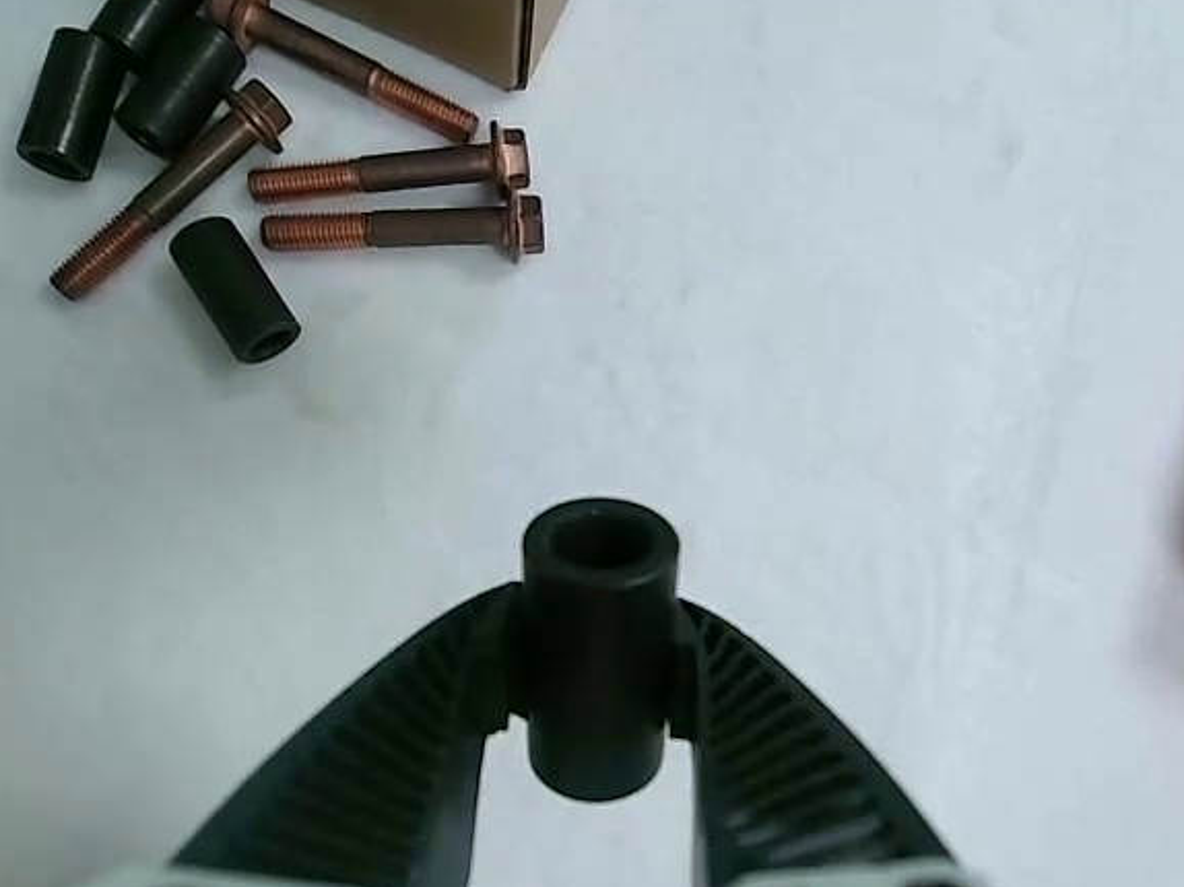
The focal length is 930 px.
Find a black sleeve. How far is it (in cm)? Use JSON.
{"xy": [599, 646], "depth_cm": 12.3}
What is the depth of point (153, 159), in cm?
25.1
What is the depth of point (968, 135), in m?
0.284
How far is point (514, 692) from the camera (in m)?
0.133
